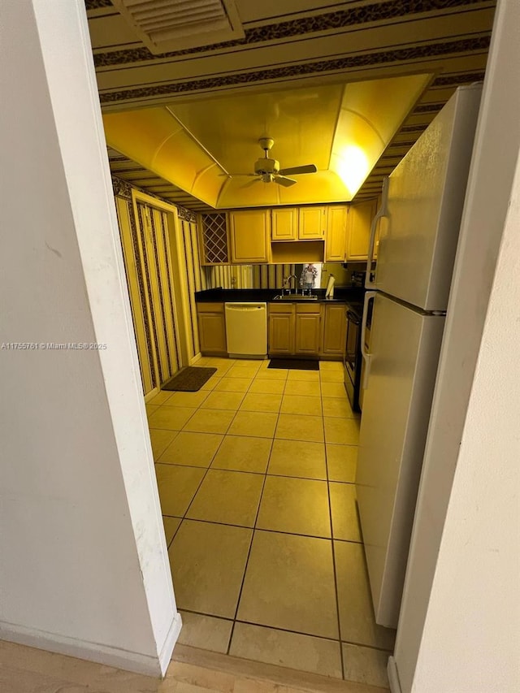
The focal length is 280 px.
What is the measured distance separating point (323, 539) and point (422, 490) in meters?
0.94

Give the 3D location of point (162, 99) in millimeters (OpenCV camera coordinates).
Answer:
(-571, -1453, 1673)

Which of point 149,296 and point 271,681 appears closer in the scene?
point 271,681

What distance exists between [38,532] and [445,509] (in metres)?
1.20

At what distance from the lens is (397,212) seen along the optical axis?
1.06 m

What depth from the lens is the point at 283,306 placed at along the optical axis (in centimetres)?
408

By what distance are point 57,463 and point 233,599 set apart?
38.7 inches

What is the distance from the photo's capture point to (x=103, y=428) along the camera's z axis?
0.74 meters

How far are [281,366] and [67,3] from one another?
3.65m

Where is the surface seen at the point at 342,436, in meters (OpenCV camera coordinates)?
(0.68, 0.75, 2.36)

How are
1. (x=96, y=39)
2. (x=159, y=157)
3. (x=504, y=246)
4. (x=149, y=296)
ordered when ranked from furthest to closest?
(x=149, y=296) → (x=159, y=157) → (x=96, y=39) → (x=504, y=246)

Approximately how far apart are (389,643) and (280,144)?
11.9 ft

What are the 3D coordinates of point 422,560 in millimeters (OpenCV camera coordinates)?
(438, 575, 765)

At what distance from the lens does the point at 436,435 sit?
710mm

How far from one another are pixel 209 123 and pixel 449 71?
5.87 ft

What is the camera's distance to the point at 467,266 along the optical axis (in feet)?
1.96

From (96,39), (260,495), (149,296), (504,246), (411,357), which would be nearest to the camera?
(504,246)

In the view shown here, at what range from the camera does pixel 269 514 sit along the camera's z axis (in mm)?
1637

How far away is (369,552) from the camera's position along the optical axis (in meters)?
1.24

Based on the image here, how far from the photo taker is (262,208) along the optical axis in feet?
13.2

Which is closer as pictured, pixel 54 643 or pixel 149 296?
pixel 54 643

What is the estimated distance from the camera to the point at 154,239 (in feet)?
10.7

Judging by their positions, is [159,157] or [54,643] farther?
[159,157]
